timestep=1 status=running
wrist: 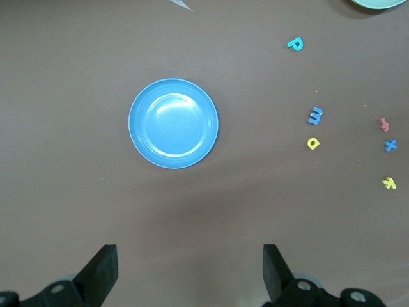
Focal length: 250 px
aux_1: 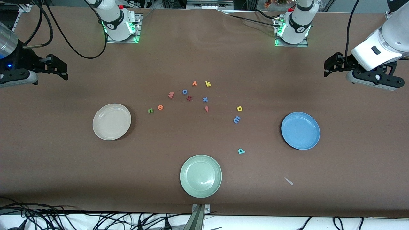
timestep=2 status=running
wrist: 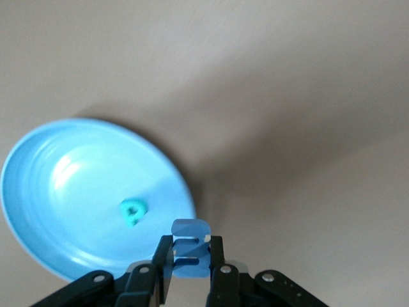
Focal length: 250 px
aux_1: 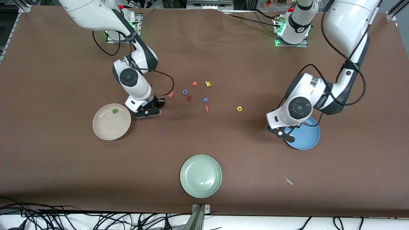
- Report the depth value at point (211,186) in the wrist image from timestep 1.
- approx. 0.595 m
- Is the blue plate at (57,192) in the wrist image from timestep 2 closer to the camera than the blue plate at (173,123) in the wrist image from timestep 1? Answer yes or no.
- yes
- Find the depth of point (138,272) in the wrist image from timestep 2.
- approx. 0.115 m
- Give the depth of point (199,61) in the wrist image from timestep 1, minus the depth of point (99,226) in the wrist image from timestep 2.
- 0.273 m
